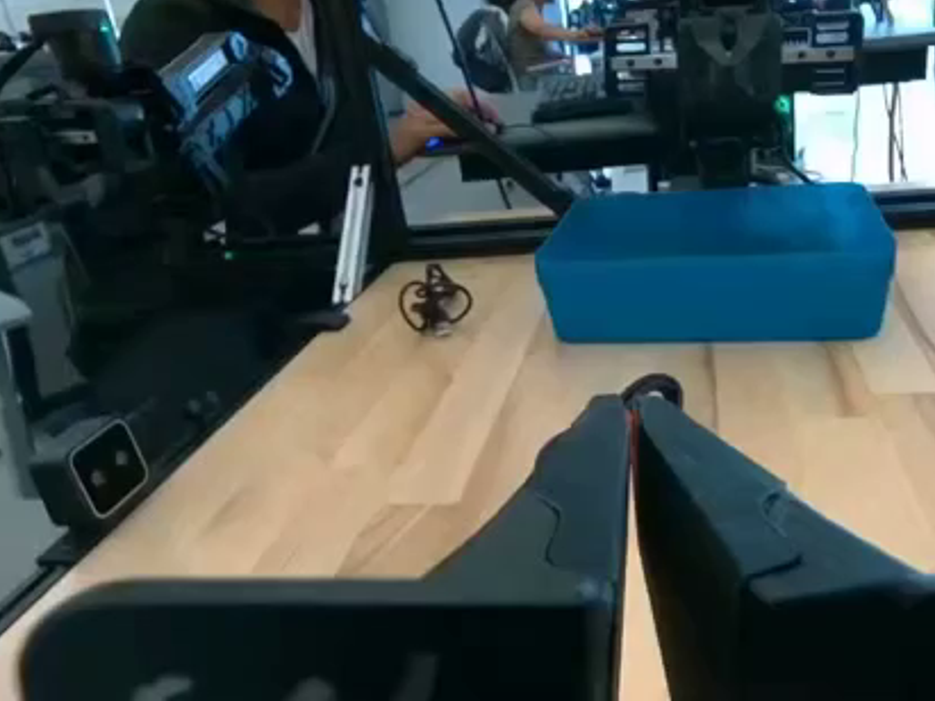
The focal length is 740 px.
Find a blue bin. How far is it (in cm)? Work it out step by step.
Pixel: (731, 265)
Endpoints: (537, 266), (892, 262)
Span in pixels = sqrt((892 - 537)**2 + (266 - 262)**2) = 355 px
Actual span ~ 23.6 cm
Distance = focal length * actual span / span in pixels = 740 * 23.6 / 355 = 49.2 cm
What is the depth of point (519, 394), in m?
0.498
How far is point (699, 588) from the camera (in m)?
0.072
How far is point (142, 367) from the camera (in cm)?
66.8
